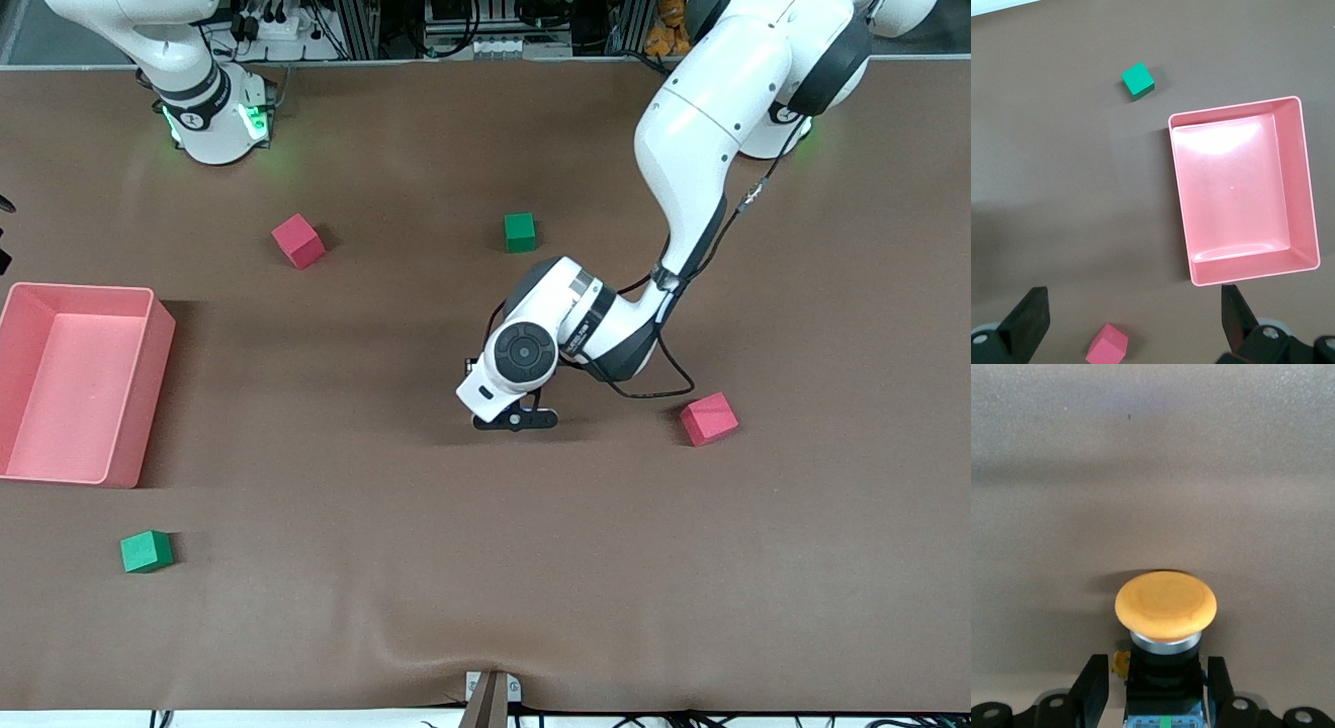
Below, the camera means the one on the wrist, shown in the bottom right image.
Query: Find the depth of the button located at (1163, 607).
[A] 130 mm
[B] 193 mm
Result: [A] 130 mm
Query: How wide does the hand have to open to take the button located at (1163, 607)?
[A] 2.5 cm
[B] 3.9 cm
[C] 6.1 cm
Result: [B] 3.9 cm
